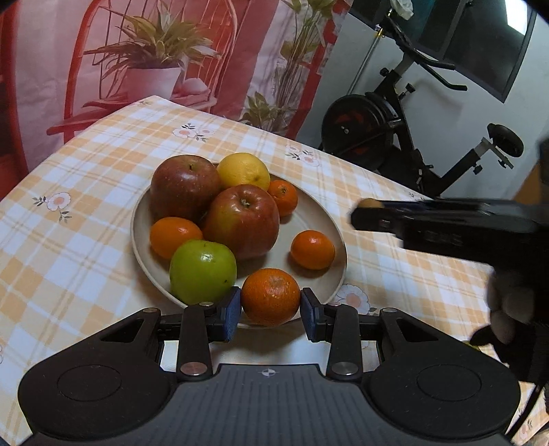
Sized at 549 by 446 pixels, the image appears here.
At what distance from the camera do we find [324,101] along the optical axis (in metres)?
1.465

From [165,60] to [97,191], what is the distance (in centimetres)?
41.4

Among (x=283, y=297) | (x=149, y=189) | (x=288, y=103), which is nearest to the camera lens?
(x=283, y=297)

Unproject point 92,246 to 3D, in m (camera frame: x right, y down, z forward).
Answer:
(-0.155, 0.012, 0.187)

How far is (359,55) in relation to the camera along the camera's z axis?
4.272 ft

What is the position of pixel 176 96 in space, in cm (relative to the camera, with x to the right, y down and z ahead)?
(-23.2, -34.2, 55.0)

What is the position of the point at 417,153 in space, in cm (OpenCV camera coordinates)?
(65.3, -34.8, 95.1)

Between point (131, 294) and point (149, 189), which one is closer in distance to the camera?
point (131, 294)

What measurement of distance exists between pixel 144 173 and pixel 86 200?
0.265 feet

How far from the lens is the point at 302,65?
79.2cm

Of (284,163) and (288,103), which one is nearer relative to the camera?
(284,163)

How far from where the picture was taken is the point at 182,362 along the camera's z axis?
6.4 centimetres

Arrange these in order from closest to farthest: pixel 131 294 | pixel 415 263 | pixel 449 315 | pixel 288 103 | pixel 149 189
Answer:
pixel 131 294, pixel 149 189, pixel 449 315, pixel 415 263, pixel 288 103

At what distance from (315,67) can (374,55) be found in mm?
892

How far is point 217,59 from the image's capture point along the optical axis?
55.6cm

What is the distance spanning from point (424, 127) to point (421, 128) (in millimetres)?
23

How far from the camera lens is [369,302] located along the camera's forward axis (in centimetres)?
24.2

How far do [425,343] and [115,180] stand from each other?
308 mm

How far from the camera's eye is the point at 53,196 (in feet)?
0.671

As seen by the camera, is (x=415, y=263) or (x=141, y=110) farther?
(x=141, y=110)

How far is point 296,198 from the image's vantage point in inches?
10.94

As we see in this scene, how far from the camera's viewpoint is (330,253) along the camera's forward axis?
230 millimetres

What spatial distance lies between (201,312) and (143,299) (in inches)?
4.09
